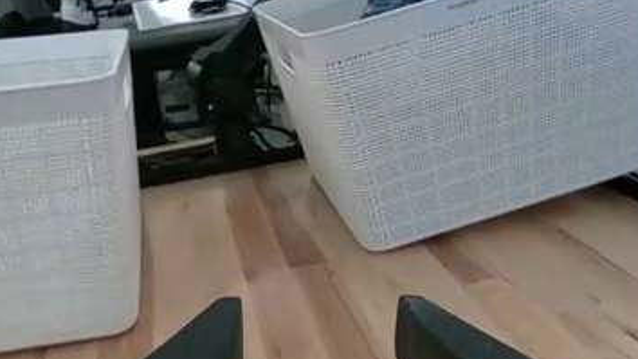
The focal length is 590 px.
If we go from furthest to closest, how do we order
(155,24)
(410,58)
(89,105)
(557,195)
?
(155,24)
(557,195)
(410,58)
(89,105)

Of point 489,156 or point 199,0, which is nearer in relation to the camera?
point 489,156

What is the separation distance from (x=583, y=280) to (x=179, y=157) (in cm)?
55.1

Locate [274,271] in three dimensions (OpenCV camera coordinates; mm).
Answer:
(-43, 89, 558)

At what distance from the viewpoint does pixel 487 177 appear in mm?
557

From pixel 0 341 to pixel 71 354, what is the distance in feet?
0.183

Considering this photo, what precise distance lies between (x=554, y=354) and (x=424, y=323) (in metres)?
0.368

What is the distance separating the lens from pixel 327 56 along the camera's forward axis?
0.473 metres

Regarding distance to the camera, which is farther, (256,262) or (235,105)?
(235,105)

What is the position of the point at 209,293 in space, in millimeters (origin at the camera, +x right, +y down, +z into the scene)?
(-101, 105, 529)

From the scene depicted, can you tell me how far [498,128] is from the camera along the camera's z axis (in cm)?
53.8

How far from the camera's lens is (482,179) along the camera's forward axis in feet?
1.825

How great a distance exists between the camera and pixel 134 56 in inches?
43.94

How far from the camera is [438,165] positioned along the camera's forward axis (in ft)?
1.763

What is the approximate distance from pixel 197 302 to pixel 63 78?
12.02 inches

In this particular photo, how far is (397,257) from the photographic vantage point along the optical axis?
564mm

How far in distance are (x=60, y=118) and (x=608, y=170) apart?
0.501 meters

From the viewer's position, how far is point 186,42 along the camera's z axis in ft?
3.684

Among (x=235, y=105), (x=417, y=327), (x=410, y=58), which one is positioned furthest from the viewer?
(x=235, y=105)

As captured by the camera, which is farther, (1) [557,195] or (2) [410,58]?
(1) [557,195]

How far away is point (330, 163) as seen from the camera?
0.558 meters

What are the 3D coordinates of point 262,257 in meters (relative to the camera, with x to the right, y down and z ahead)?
(-0.058, 0.079, 0.587)

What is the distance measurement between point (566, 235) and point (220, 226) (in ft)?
1.169
